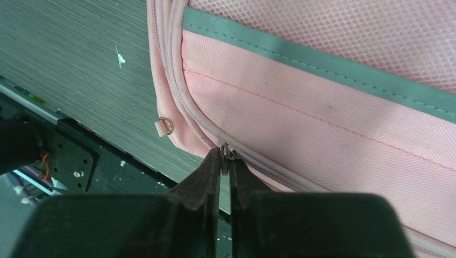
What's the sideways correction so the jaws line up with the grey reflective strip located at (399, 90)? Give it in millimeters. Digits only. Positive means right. 75
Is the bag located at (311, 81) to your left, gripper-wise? no
